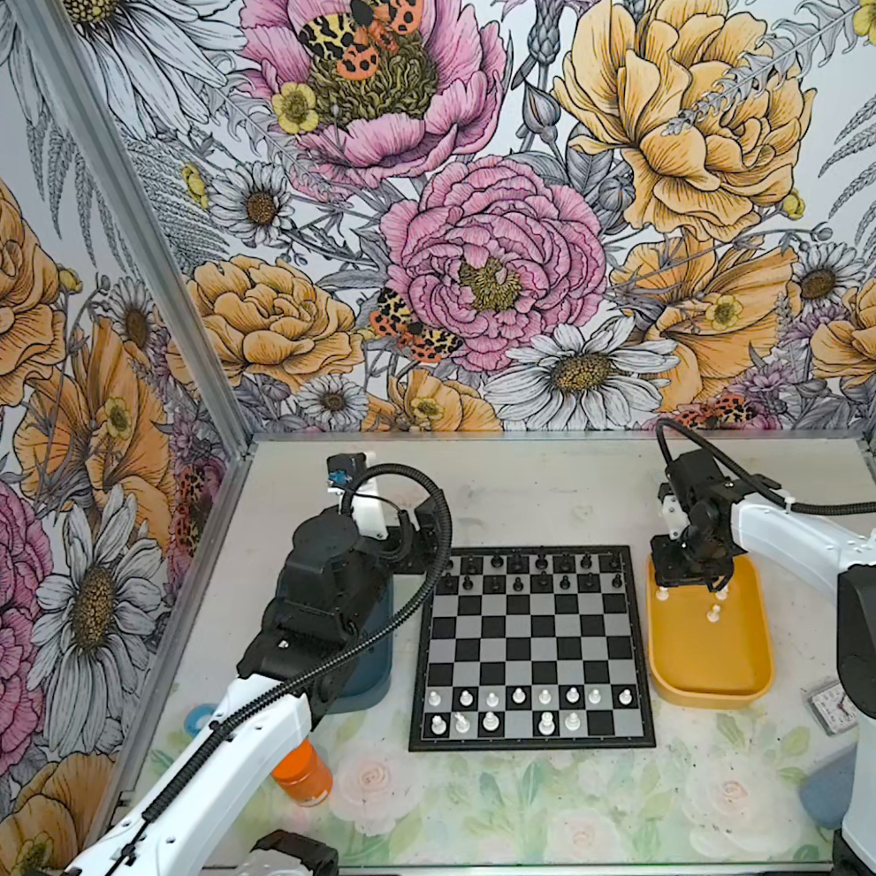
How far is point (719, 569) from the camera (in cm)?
86.8
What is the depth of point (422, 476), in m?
0.604
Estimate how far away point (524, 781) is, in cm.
85.2
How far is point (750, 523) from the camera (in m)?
0.700
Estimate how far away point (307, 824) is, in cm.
81.7
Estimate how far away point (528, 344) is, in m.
1.120
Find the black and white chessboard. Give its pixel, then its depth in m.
(549, 653), 0.939 m
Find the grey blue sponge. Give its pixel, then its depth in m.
(827, 790), 0.834 m
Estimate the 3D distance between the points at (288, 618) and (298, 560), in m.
0.074
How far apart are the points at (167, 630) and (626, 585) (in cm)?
71.2
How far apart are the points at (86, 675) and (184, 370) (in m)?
0.497
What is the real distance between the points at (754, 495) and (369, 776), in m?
0.586
